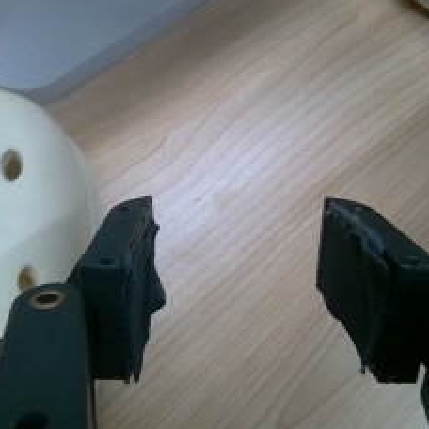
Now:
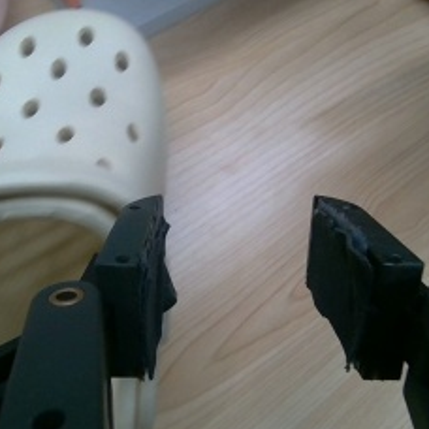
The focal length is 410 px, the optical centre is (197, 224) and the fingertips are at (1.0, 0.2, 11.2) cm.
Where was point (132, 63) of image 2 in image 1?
[28, 165]
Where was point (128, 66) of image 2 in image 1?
[22, 171]
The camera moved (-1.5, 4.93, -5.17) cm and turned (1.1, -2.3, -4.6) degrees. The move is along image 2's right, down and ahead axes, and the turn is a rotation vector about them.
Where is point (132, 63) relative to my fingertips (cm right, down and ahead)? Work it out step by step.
Match in image 1: (28, 165)
Lens distortion: small
Corrected for the turn = (28, 165) rotated by (-1.1, 2.3, 4.6) degrees = (52, 161)
Disparity in y = 161 - 63 = 98 px
Pixels from centre = 161 - 224 = -63 px
Depth = (focal length * move down - pixels from centre * move ahead) / disparity = (410 * 4.93 - (-63) * (-5.17)) / 98 = (2021.3 - 325.71) / 98 = 1695.59 / 98 = 17.3 cm
Right of the camera = (x - centre x) * depth / focal length = (132 - 197) * 17.3 / 410 = -2.7 cm
Down from the camera = (y - centre y) * depth / focal length = (63 - 224) * 17.3 / 410 = -6.8 cm
Offset = (right, down, depth) - fingertips = (-2.7, -6.8, 17.3) - (1.0, 0.2, 11.2) = (-3.7, -7.0, 6.1) cm
Would the fingertips close on that exact spot? no
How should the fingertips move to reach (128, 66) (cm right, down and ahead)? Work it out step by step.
Match in image 1: (22, 171)
Lens distortion: small
Corrected for the turn = (22, 171) rotated by (-1.1, 2.3, 4.6) degrees = (46, 167)
Disparity in y = 167 - 66 = 101 px
Pixels from centre = 167 - 224 = -57 px
Depth = (focal length * move down - pixels from centre * move ahead) / disparity = (410 * 4.93 - (-57) * (-5.17)) / 101 = (2021.3 - 294.69) / 101 = 1726.61 / 101 = 17.1 cm
Right of the camera = (x - centre x) * depth / focal length = (128 - 197) * 17.1 / 410 = -2.9 cm
Down from the camera = (y - centre y) * depth / focal length = (66 - 224) * 17.1 / 410 = -6.6 cm
Offset = (right, down, depth) - fingertips = (-2.9, -6.6, 17.1) - (1.0, 0.2, 11.2) = (-3.9, -6.8, 5.9) cm
Would the fingertips close on that exact spot? no
